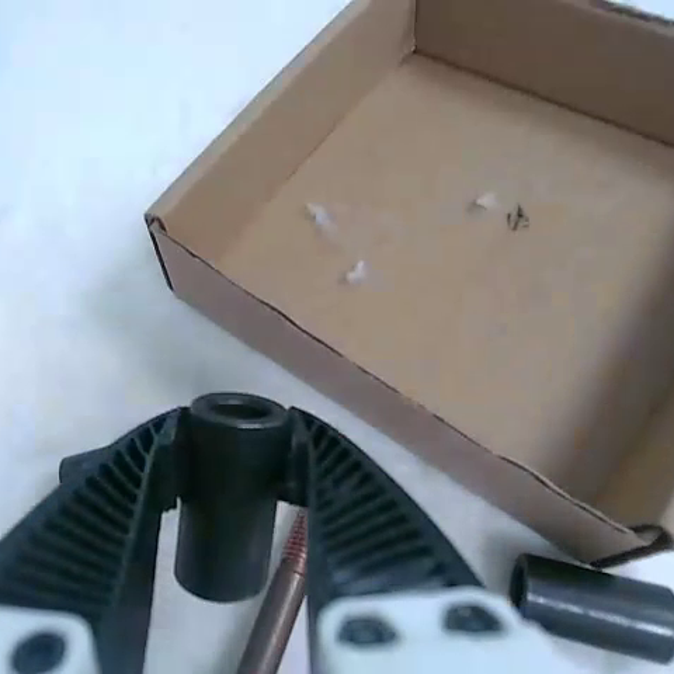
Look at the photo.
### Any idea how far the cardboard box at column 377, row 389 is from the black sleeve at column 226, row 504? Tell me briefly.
Around 2.4 inches.

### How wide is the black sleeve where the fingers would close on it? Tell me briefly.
0.7 inches

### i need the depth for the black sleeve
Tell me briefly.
4.7 inches, roughly.

